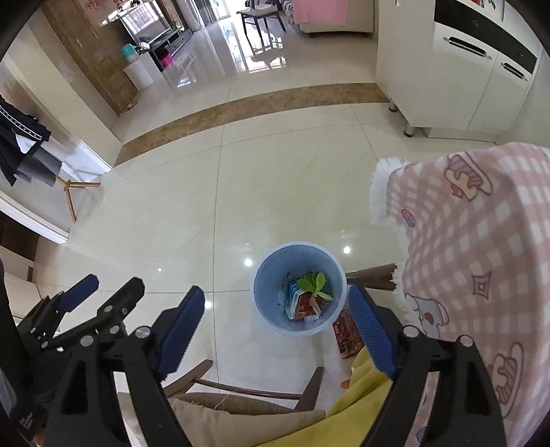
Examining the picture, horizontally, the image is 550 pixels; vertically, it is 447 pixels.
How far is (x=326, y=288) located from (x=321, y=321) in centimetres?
14.4

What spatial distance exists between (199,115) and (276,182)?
87.2cm

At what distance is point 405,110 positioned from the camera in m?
0.880

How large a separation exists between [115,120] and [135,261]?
6.640 ft

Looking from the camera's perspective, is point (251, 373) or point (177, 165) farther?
point (177, 165)

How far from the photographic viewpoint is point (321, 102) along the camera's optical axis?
1125 mm

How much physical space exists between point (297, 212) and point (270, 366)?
0.592 m

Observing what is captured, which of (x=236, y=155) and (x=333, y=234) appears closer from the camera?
(x=333, y=234)

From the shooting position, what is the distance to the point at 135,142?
1397 mm

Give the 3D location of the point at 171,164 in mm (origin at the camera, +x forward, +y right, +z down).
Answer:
(1143, -613, -354)

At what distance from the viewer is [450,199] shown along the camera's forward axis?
13.3cm

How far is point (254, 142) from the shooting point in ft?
3.497

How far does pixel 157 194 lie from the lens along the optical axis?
1068 millimetres

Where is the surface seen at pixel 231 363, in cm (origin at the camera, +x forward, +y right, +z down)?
(66.4, -16.1, 51.3)

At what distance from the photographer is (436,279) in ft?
0.513

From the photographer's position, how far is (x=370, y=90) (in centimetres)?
112.1

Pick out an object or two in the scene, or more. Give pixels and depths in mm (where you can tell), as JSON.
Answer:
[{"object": "bin", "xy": [265, 294], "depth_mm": 585}, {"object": "white cabinet", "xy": [449, 84]}, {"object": "red packet", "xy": [347, 335], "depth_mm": 626}, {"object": "yellow cloth", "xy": [344, 410]}, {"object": "wooden chair", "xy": [252, 391], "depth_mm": 593}, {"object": "pink checked cloth", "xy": [484, 242]}]

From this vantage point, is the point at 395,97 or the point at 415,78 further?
the point at 395,97
